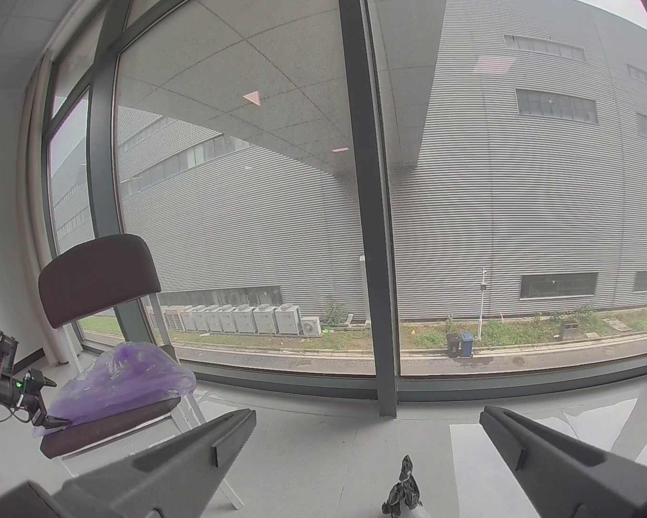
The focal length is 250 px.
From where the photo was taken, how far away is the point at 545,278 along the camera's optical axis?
0.627m

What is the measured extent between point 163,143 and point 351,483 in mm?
1577

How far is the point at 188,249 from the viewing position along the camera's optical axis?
1.131 m

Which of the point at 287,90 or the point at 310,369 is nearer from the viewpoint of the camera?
the point at 287,90

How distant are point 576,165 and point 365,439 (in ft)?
3.852

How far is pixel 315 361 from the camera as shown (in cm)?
100.4

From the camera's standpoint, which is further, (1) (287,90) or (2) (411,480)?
(1) (287,90)

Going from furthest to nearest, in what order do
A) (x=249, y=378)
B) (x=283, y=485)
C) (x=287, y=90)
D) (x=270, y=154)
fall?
(x=249, y=378) > (x=270, y=154) > (x=287, y=90) > (x=283, y=485)

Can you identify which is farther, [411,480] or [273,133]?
[273,133]

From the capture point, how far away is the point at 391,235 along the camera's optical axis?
756 mm

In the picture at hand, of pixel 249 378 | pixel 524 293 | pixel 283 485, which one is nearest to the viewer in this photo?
pixel 283 485

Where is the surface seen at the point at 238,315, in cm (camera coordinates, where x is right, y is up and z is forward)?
(-39.5, -25.0, 109.7)

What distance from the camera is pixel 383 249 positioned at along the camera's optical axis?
2.196 feet

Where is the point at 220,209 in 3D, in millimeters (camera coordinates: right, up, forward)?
(-436, 209, 1022)

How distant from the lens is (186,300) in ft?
3.956

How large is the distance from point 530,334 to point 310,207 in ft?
3.044

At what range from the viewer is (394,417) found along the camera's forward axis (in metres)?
0.760

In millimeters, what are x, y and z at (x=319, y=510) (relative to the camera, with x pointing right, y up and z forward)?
(-41, -674, 472)

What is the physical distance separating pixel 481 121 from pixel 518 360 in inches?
33.81

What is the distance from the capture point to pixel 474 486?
0.415 metres

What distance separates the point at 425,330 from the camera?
810 millimetres

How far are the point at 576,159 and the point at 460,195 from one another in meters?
0.441

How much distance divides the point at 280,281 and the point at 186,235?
53.4 cm
